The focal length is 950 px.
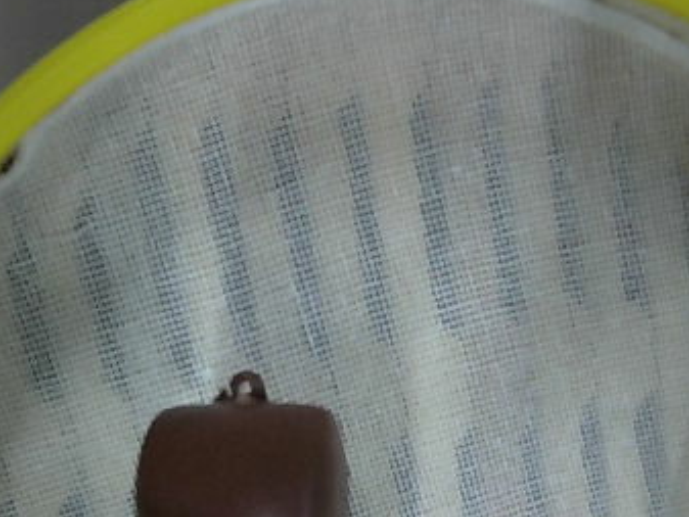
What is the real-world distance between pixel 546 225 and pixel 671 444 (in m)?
0.06

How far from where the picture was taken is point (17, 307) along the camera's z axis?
18.1 centimetres

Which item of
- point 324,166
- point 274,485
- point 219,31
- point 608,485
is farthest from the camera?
point 608,485

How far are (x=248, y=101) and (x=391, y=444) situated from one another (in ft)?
0.27

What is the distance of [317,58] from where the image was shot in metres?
0.18

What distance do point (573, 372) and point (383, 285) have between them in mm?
46

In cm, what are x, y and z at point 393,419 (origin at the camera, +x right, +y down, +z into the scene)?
(1.1, 3.6, 20.8)

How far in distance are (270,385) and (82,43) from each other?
8.5 cm

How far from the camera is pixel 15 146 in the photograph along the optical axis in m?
0.16

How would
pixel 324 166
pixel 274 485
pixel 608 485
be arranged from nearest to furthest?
pixel 274 485 → pixel 324 166 → pixel 608 485

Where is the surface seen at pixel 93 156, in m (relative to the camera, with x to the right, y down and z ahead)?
(-0.048, -0.019, 0.176)

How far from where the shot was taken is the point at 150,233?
0.19m

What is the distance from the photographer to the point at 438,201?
0.657 feet

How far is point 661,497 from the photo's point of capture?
0.22 meters

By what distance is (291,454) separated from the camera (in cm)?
14.0

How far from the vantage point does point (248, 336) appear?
0.20m

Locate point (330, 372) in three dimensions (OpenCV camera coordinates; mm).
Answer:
(-3, 25, 206)

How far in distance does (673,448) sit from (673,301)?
3.3cm

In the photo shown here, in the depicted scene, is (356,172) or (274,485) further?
(356,172)

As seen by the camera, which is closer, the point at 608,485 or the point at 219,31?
the point at 219,31

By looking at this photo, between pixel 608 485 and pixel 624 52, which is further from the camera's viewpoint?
pixel 608 485

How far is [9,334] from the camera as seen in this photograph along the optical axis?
0.595 feet
